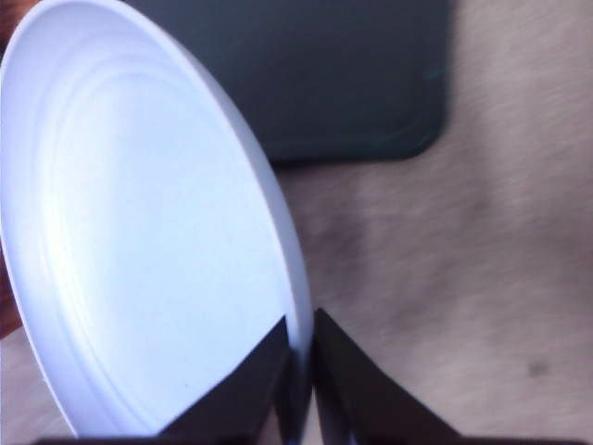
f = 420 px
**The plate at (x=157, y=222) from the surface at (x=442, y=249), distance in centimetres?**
12.3

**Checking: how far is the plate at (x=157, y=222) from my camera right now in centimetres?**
16.5

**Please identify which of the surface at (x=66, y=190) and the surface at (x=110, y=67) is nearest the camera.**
surface at (x=110, y=67)

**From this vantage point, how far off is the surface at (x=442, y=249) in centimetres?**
18.9

